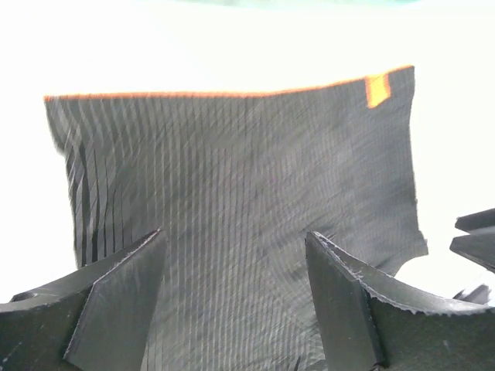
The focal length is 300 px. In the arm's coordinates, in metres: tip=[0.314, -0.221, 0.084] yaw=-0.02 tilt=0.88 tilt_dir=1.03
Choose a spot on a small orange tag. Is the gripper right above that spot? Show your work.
Small orange tag: at (377, 83)
Going straight down, the gripper lands at: (186, 213)
Offset right in the image ~ 0.199 m
Offset up in the image ~ 0.113 m
Image right, in the arm's axes = (cos(yaw), sin(yaw)) = (cos(-0.02), sin(-0.02)) = (1.000, -0.020)
Image up, in the arm's axes = (-sin(yaw), cos(yaw)) = (0.020, 1.000)
Move = offset right * image right + offset up * image up = 0.199 * (1.000, -0.020) + 0.113 * (0.020, 1.000) = (0.201, 0.109) m
New position = tip + move = (0.314, -0.221) + (0.201, 0.109) = (0.515, -0.112) m
Length of the move = sqrt(0.201**2 + 0.109**2) = 0.229 m
Lined up (within 0.02 m)? 0.229 >= 0.02, so no
